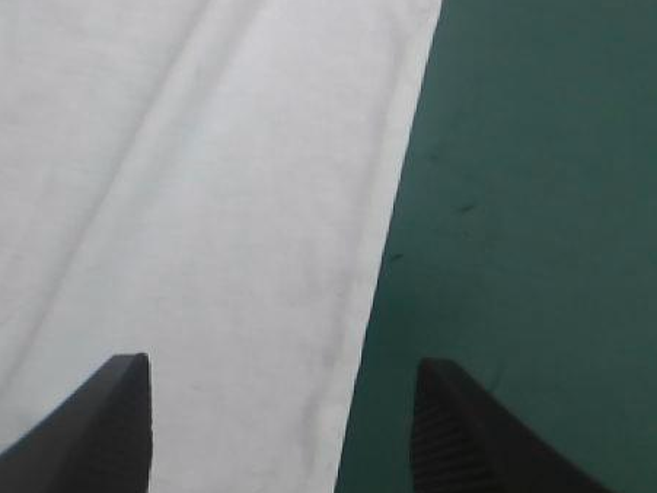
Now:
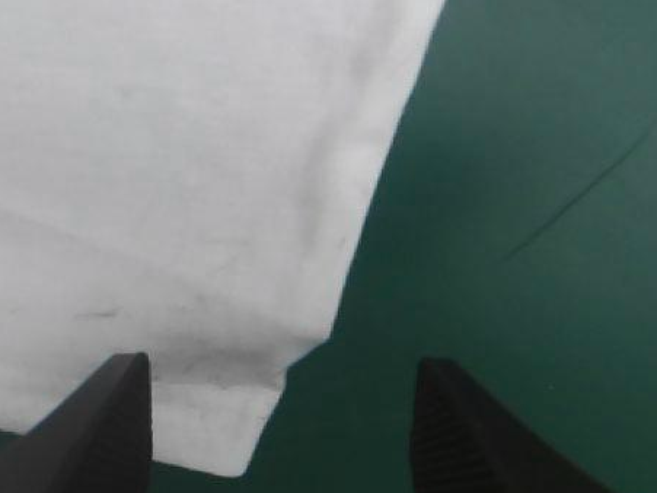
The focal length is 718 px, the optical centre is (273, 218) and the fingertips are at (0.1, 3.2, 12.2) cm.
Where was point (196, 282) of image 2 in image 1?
out of view
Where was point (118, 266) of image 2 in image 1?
out of view
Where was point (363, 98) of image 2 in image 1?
[331, 378]
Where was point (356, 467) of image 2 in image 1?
out of view
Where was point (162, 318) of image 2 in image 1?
out of view
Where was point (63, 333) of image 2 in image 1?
out of view
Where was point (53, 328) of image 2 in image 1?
out of view
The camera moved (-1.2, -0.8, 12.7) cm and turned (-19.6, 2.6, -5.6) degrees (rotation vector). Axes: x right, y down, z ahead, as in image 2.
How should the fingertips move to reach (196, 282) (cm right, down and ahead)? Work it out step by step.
Match in image 1: out of view, so can't triangulate
Depth ≈ 16.8 cm
Right of the camera = (x − centre x) × depth / focal length = (196 − 273) × 16.8 / 718 = -1.8 cm
Down from the camera = (y − centre y) × depth / focal length = (282 − 218) × 16.8 / 718 = 1.5 cm
From the fingertips = (right, down, depth) − fingertips = (-1.8, 1.5, 16.8) − (0.1, 3.2, 12.2) = (-1.9, -1.7, 4.6) cm
Would the fingertips close on that exact spot? no
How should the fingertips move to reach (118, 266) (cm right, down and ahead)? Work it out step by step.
Match in image 1: out of view, so can't triangulate
Depth ≈ 16.8 cm
Right of the camera = (x − centre x) × depth / focal length = (118 − 273) × 16.8 / 718 = -3.6 cm
Down from the camera = (y − centre y) × depth / focal length = (266 − 218) × 16.8 / 718 = 1.1 cm
From the fingertips = (right, down, depth) − fingertips = (-3.6, 1.1, 16.8) − (0.1, 3.2, 12.2) = (-3.7, -2.1, 4.6) cm
Would the fingertips close on that exact spot? no
